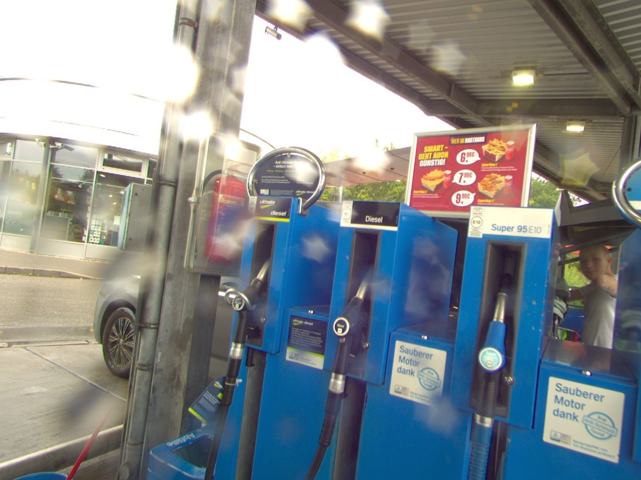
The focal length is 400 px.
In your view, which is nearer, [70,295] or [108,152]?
[70,295]

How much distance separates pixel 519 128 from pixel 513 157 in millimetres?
91

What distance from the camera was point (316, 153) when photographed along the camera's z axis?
142 centimetres

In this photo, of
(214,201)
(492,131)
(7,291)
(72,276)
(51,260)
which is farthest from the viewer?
(51,260)

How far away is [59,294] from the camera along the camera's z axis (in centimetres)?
792

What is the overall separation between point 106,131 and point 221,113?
13.2 metres

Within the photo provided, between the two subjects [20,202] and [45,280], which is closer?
[45,280]

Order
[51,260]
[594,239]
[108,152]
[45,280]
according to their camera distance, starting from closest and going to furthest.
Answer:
[594,239] < [45,280] < [51,260] < [108,152]

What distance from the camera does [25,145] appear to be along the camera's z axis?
1505 centimetres

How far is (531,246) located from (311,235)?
693mm

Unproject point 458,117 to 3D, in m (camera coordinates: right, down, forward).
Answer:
(0.48, -0.41, 1.35)

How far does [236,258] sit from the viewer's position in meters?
1.90

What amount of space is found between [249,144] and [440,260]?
107cm

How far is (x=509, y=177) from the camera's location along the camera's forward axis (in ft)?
4.00

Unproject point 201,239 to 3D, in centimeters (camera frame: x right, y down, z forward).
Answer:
(-56, 0, 191)

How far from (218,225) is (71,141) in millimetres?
14478

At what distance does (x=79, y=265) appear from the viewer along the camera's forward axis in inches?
466

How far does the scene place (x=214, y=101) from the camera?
203 cm

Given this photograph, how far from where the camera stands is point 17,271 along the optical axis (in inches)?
374

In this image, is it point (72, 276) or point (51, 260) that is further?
point (51, 260)

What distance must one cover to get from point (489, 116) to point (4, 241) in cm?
1662

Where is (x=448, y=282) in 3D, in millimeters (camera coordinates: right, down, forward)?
(523, 167, 1584)

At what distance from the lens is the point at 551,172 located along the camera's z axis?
1.30m
